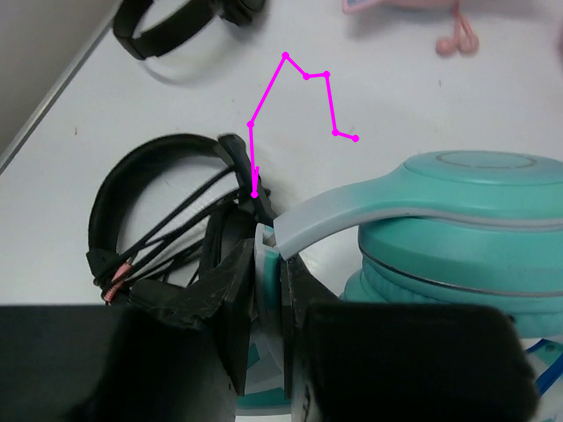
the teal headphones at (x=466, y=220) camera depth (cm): 10.6
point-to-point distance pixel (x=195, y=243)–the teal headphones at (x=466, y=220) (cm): 24.6
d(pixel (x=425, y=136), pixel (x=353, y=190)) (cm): 22.2
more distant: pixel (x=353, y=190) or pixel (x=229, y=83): pixel (x=229, y=83)
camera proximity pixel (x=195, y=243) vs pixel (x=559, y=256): pixel (x=559, y=256)
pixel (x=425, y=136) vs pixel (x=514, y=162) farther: pixel (x=425, y=136)
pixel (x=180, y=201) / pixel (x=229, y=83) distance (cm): 13.1
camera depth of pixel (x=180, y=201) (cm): 32.8
